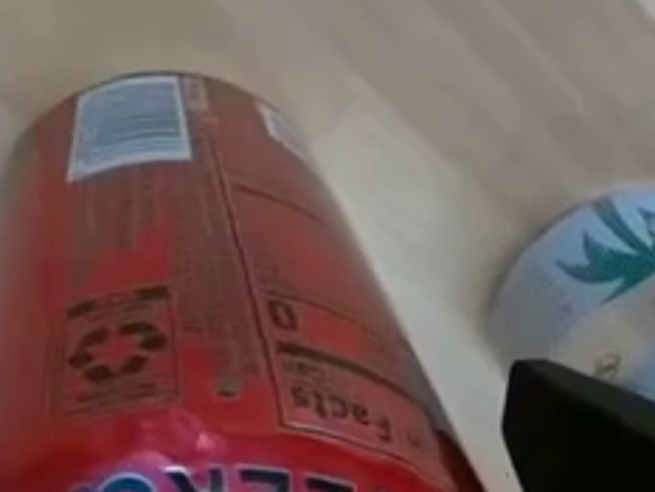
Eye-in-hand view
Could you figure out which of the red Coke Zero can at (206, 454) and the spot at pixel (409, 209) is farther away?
the spot at pixel (409, 209)
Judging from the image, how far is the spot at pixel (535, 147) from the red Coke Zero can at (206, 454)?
approximately 12.5 cm
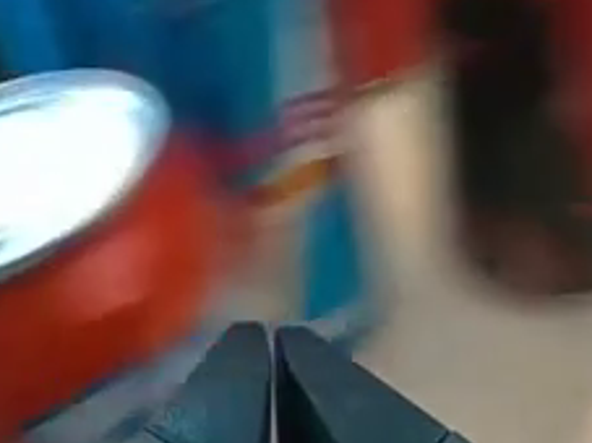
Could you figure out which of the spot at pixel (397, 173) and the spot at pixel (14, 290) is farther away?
the spot at pixel (397, 173)
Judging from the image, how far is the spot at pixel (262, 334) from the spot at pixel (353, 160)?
approximately 12.1 cm
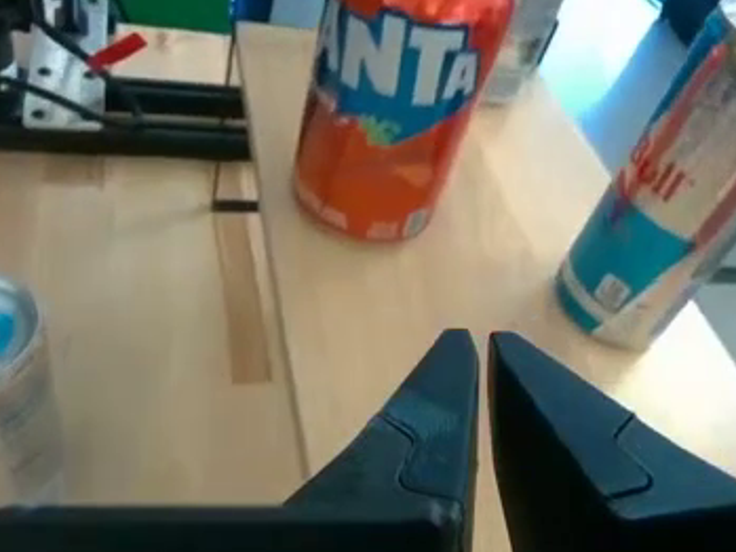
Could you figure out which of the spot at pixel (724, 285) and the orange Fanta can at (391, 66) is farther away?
the spot at pixel (724, 285)
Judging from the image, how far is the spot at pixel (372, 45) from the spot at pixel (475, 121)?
approximately 16.6 cm
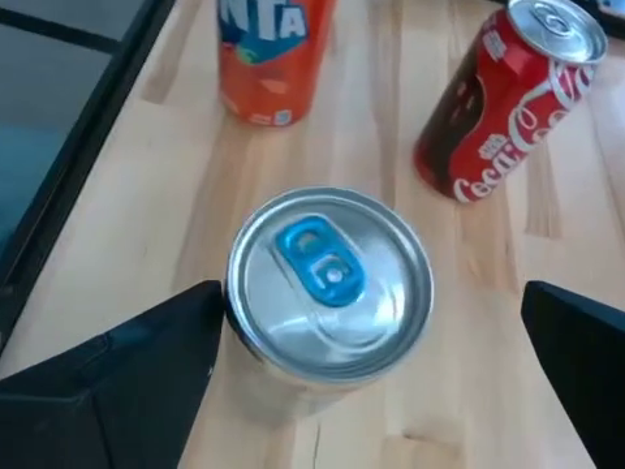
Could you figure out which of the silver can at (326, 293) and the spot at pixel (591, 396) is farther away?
the silver can at (326, 293)
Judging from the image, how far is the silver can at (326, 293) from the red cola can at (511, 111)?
approximately 16.7 cm
